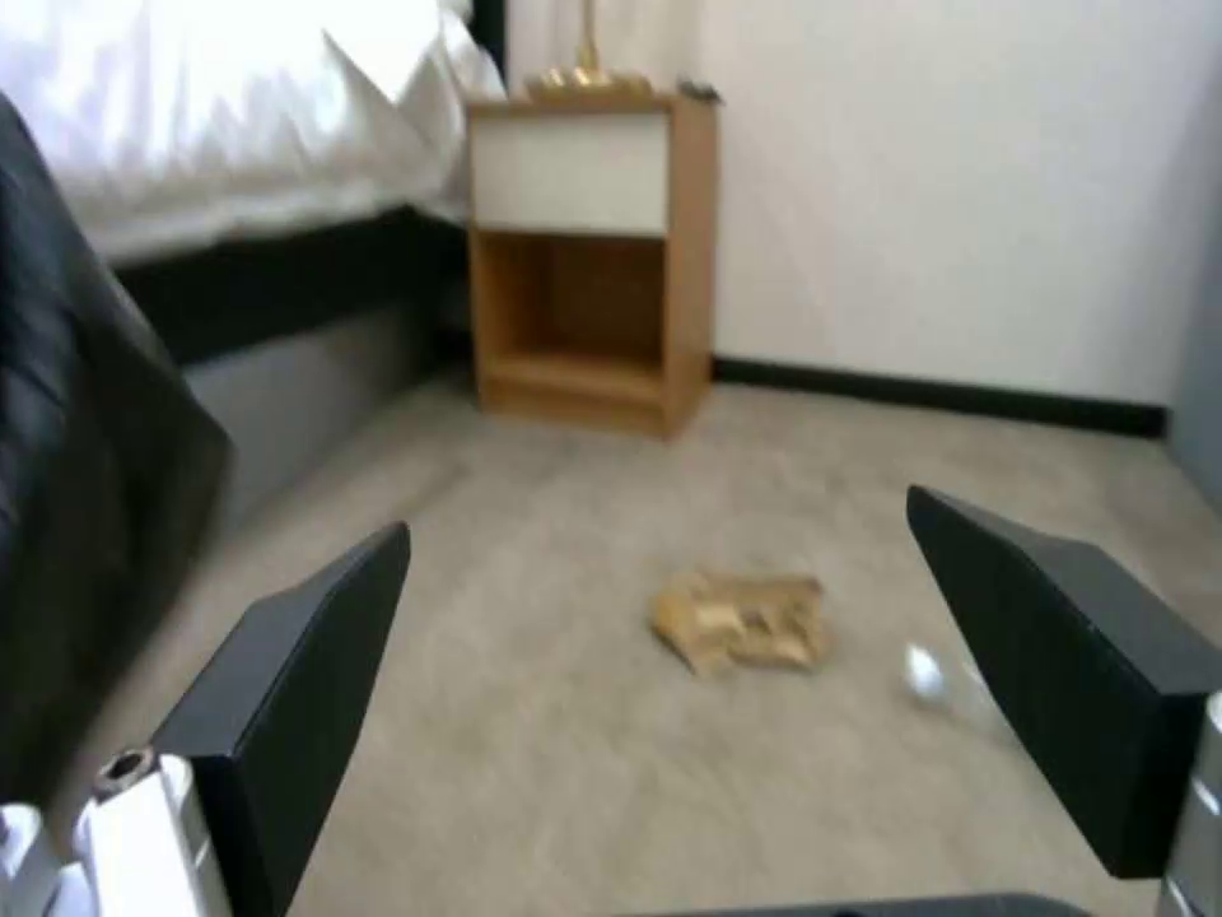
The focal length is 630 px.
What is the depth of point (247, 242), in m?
0.803
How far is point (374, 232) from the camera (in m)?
1.031
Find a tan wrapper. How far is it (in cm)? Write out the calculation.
Location: (740, 620)
Edge pixels: (652, 625), (822, 617)
Apparent size = √((822 − 652)² + (625 − 617)²) = 170 px
Physical size ≈ 17.6 cm
Depth = focal length × physical size / apparent size = 630 × 17.6 / 170 = 65.2 cm
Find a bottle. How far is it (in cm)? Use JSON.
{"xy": [941, 682], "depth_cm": 57.7}
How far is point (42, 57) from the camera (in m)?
0.558
